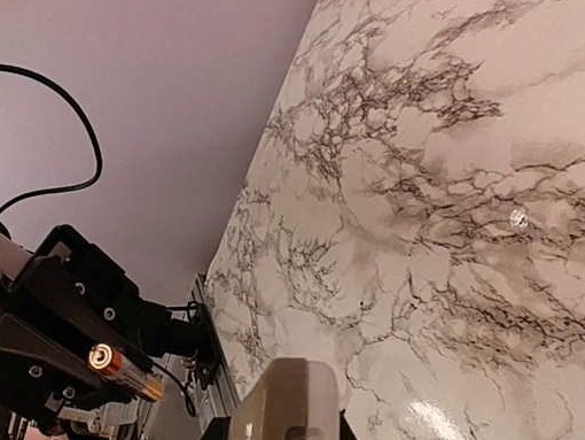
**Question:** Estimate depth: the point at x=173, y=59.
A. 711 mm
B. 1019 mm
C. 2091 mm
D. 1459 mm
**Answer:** A. 711 mm

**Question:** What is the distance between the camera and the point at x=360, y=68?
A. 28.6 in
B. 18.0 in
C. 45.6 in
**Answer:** B. 18.0 in

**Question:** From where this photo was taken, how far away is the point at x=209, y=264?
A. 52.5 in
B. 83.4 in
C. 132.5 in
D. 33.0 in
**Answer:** D. 33.0 in

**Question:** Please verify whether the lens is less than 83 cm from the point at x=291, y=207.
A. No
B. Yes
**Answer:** B. Yes

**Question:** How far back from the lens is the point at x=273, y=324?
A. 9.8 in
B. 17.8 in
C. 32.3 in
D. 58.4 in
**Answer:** B. 17.8 in

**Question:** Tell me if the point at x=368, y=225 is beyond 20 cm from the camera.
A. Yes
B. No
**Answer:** A. Yes

